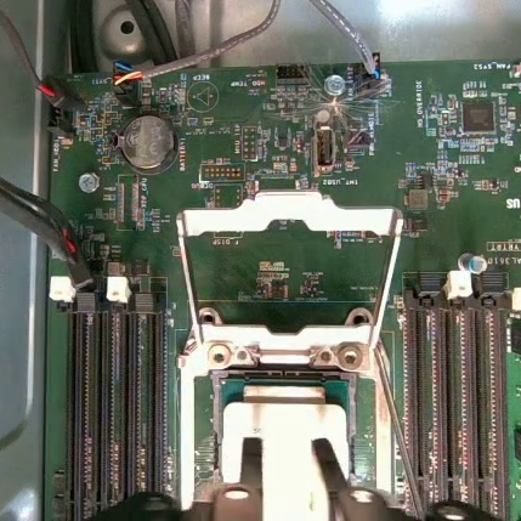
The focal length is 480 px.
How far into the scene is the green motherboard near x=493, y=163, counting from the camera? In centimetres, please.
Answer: 17.1 cm or so.
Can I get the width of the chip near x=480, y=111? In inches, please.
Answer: Roughly 0.4 in.
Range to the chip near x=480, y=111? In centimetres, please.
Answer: 17.1 cm from the camera.
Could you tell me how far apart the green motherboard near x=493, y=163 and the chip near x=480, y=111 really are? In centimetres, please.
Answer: approx 1.9 cm
